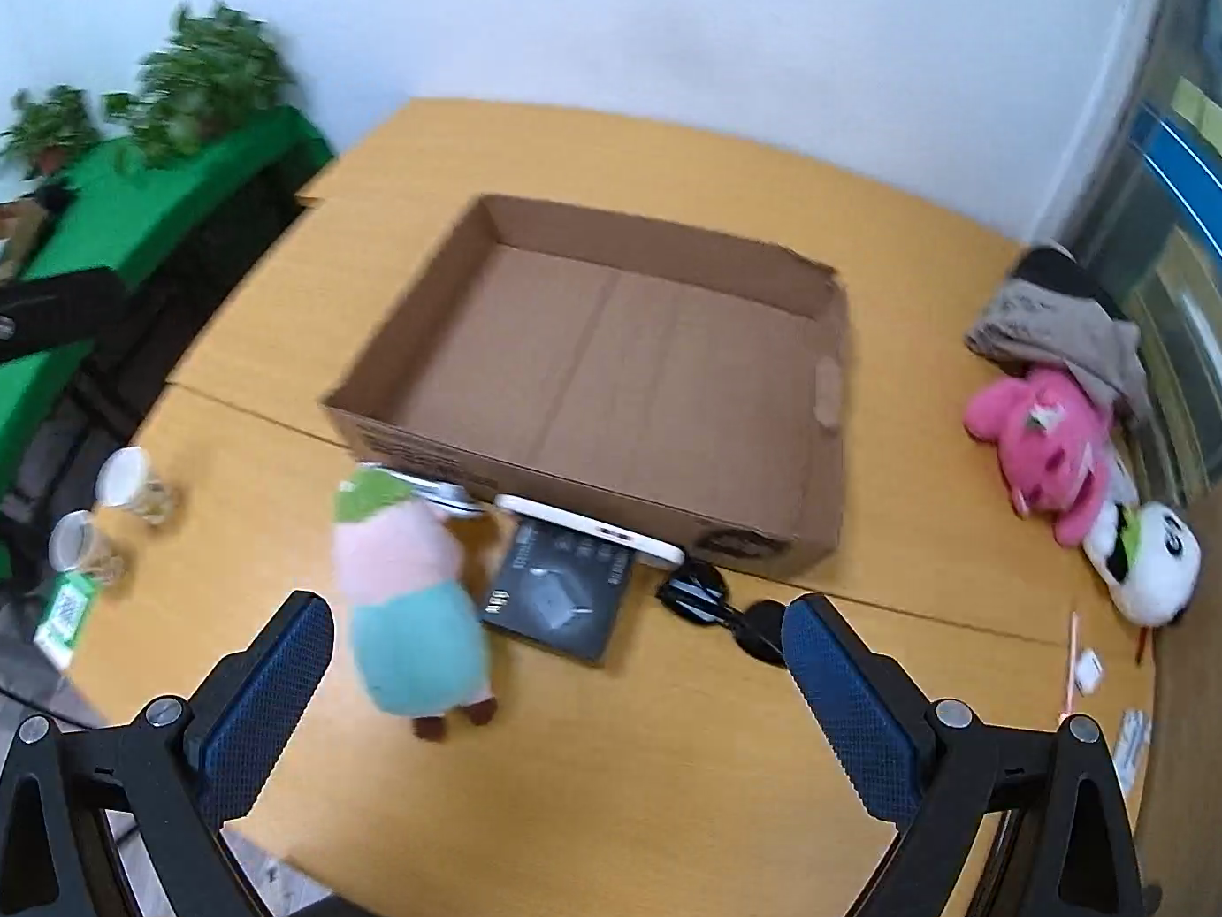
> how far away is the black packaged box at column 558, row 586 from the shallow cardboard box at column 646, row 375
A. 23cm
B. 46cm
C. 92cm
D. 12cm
A.
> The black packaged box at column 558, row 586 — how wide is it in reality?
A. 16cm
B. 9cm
B.
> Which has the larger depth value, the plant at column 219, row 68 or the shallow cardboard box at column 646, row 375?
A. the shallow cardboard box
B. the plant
B.
